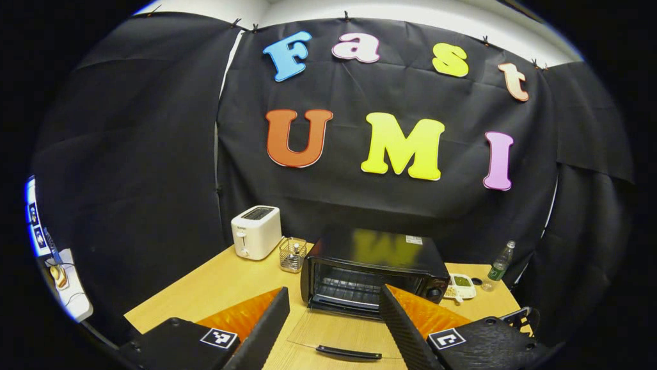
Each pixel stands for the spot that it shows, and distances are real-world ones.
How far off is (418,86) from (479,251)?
3.005ft

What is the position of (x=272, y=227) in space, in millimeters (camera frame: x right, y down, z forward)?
(-213, 177, 730)

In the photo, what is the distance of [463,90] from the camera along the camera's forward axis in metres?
0.690

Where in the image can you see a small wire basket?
(293,254)

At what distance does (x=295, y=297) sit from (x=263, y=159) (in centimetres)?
69.0

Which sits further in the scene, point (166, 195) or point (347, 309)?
point (166, 195)

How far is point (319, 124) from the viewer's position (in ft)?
2.837

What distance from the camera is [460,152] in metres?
0.736

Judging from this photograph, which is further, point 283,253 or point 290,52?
point 290,52

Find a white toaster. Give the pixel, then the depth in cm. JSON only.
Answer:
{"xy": [256, 231], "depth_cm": 62.7}

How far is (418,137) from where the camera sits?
0.780 m

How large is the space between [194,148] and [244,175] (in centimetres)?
30.4

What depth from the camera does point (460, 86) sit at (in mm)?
690

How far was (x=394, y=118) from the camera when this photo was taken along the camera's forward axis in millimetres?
796

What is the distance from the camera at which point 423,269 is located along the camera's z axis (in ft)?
1.209

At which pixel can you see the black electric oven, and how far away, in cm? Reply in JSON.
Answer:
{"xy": [373, 269], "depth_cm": 38.0}

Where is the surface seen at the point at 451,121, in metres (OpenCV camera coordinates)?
(0.525, -0.328, 0.731)

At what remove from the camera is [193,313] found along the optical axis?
33.9cm

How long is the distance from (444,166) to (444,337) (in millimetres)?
850

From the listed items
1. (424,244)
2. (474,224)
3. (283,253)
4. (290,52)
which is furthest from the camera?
(290,52)
